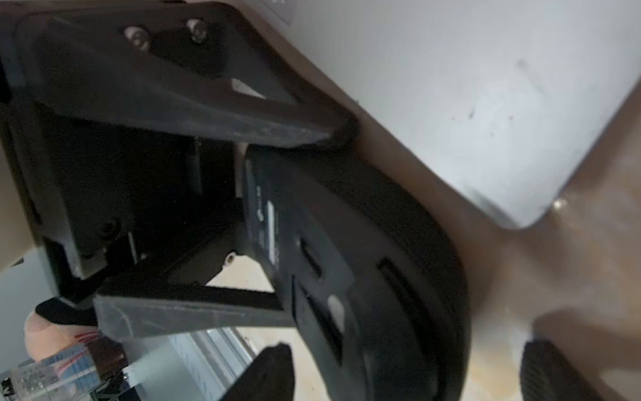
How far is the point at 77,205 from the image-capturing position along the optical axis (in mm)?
135

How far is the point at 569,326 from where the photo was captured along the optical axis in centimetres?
8.2

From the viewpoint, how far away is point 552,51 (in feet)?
0.18

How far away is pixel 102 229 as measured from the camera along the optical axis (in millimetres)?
145

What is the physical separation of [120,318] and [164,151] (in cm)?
5.4

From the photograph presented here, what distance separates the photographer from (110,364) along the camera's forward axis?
28.70 inches

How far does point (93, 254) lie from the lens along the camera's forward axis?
14.9cm

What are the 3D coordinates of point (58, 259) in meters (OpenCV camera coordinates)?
(-0.087, 0.018, 0.158)

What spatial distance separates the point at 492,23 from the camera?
2.44 inches

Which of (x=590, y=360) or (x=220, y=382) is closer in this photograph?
(x=590, y=360)

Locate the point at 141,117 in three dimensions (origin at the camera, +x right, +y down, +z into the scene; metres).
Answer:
(-0.045, -0.021, 0.111)

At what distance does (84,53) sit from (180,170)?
0.200 ft

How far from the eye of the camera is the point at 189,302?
0.14 m

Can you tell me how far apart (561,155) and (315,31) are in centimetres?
7.2

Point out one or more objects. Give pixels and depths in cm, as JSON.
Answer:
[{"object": "black mouse", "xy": [384, 271], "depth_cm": 8.4}]

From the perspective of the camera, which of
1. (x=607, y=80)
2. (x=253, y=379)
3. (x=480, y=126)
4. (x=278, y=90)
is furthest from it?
(x=278, y=90)

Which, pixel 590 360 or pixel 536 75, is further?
pixel 590 360
